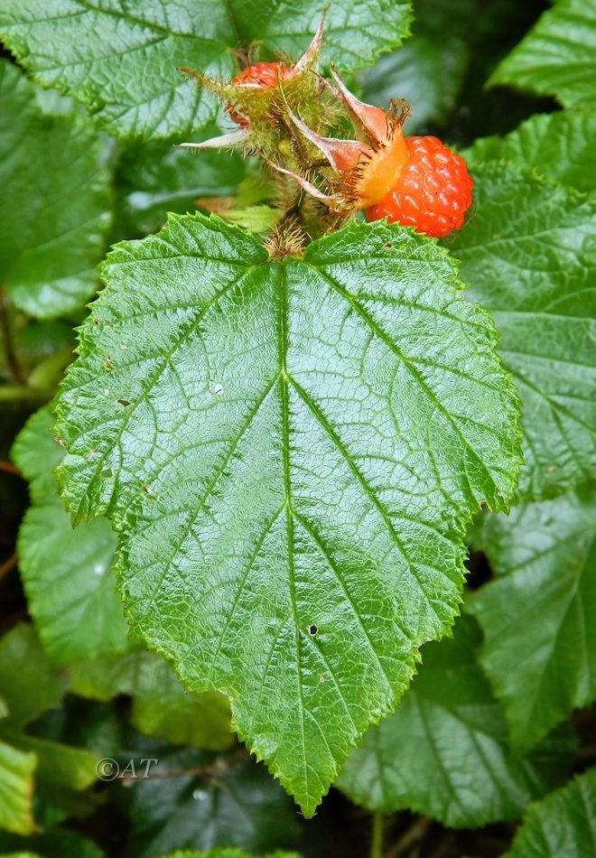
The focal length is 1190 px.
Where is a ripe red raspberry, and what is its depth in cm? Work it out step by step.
Position in the image: (428, 190)
Opposite edges: (405, 226), (451, 151)
Size in the image = sqrt((451 - 405)^2 + (226 - 151)^2) = 88 px
True size ≈ 1.3 cm
Distance from the camera = focal length * true size / size in the image = 1190 * 1.3 / 88 = 17.6 cm
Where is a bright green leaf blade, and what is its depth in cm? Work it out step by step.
Position in the image: (287, 469)
Opposite edges: (246, 234), (314, 807)
Size in the image = sqrt((314 - 246)^2 + (807 - 234)^2) = 577 px
True size ≈ 8.6 cm
Distance from the camera = focal length * true size / size in the image = 1190 * 8.6 / 577 = 17.7 cm
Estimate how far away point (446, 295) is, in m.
0.180
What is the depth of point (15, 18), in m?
0.196
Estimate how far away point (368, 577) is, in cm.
17.4
